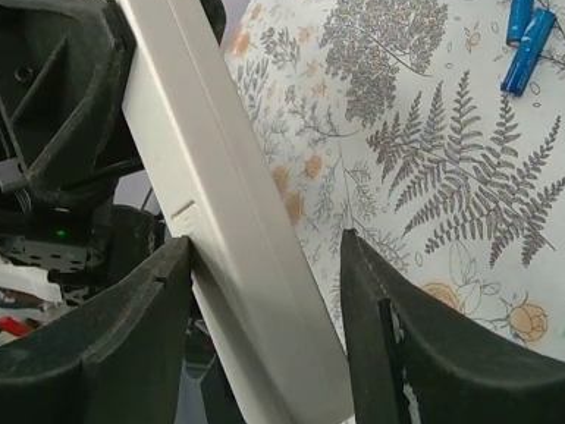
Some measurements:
In this image, the depth of the spot at (x=267, y=47) is roughly 57.3 centimeters.
The range from the camera to the spot at (x=212, y=212) is 13.0 centimeters.
The nearer to the camera, of the spot at (x=332, y=47) and the spot at (x=125, y=75), is the spot at (x=125, y=75).
